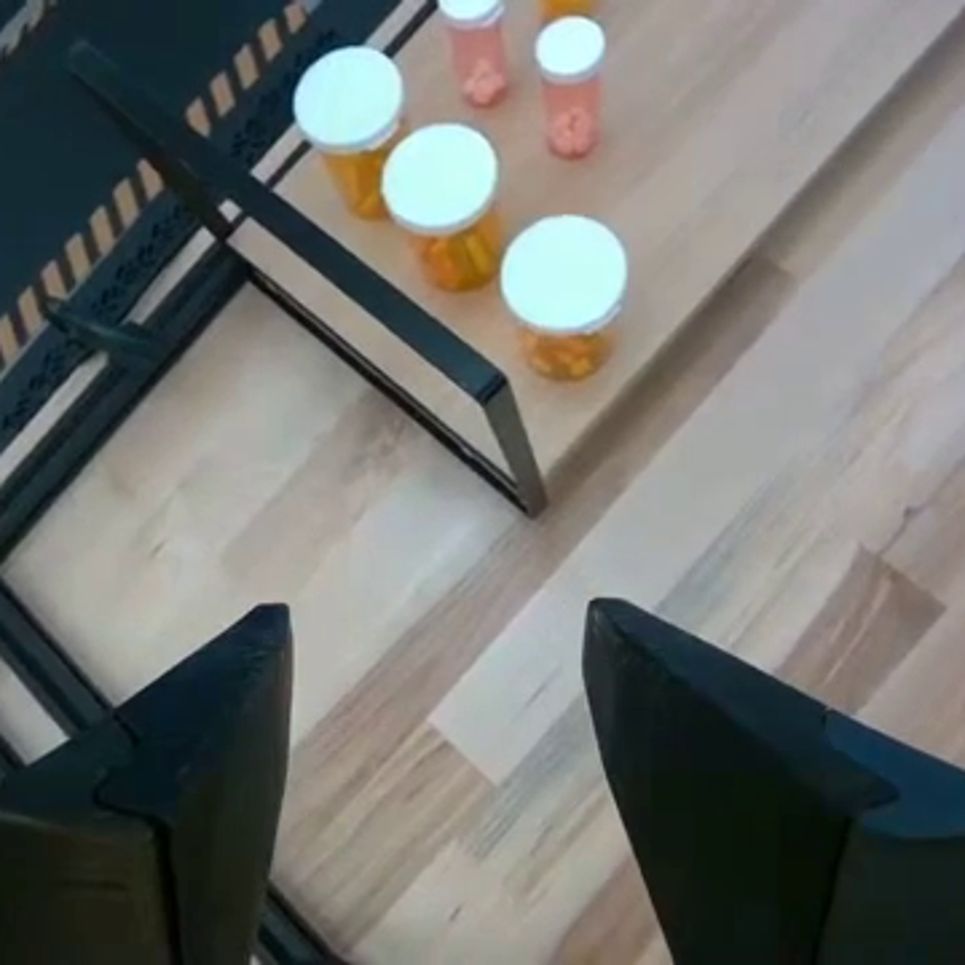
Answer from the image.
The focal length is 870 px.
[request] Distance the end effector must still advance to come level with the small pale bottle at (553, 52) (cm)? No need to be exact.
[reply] 28 cm in the pointing direction.
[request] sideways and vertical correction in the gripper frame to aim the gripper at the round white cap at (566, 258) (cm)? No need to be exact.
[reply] The gripper should go 7 cm to the right and 3 cm up.
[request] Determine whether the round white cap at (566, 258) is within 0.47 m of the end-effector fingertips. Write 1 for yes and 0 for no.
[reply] 1
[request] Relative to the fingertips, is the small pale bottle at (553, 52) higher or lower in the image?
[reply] The small pale bottle at (553, 52) is higher in the image.
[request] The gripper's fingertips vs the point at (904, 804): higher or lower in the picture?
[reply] In the picture, the gripper's fingertips appear higher than the point at (904, 804).
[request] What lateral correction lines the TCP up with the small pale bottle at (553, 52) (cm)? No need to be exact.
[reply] 7 cm to the right, roughly.
